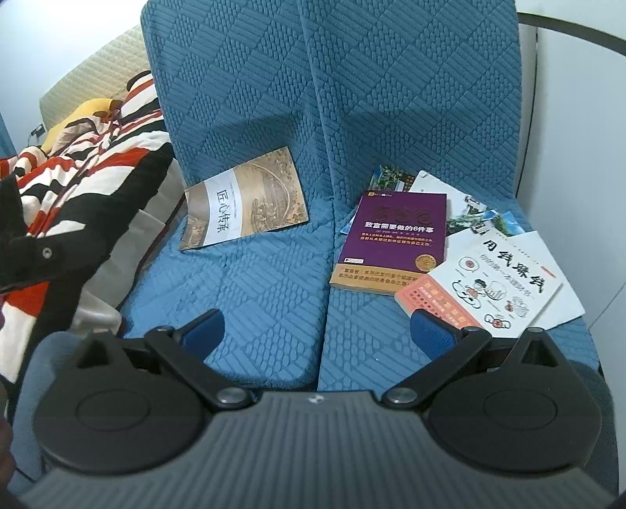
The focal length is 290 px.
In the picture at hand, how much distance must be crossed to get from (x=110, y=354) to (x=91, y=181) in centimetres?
64.6

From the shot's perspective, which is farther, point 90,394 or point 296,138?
point 296,138

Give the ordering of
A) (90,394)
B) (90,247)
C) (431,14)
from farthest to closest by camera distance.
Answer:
(90,247) > (431,14) > (90,394)

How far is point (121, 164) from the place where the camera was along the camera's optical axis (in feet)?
1.776

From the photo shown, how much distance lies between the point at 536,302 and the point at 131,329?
2.028 feet

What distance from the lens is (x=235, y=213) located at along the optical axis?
0.555m

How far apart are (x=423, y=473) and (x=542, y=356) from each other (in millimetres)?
62

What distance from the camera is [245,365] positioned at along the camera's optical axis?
1.091 ft

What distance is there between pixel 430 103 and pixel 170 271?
20.61 inches

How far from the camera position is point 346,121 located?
42.1cm

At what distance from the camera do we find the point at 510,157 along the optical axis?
414 mm

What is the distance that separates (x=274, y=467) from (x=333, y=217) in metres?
0.486

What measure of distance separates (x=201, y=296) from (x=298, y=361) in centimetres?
20.2

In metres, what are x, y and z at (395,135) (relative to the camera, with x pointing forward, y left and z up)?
(0.439, -0.123, 0.174)

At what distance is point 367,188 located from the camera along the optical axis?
512 mm

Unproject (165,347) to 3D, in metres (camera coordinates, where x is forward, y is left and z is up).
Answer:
(0.075, 0.045, -0.031)

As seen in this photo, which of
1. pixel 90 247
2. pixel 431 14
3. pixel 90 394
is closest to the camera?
pixel 90 394

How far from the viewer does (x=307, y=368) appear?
32.1 cm

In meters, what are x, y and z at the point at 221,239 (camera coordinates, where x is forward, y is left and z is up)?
(0.517, 0.176, 0.009)

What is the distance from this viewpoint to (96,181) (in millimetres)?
498

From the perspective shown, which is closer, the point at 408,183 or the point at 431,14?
the point at 431,14

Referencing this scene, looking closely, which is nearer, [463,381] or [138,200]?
[463,381]

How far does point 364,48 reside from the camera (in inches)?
13.72
